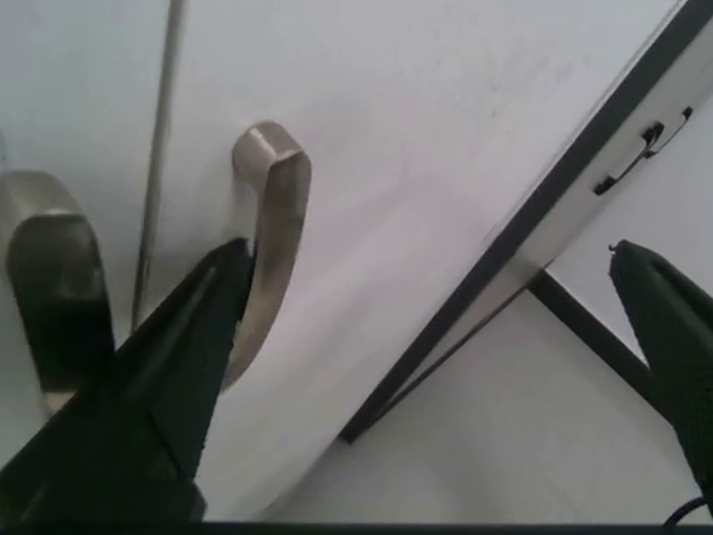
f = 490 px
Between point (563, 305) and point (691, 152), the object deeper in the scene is point (563, 305).
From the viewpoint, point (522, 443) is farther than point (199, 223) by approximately 35.9 in.
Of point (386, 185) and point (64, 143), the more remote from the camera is point (386, 185).
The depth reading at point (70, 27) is 3.2 in.
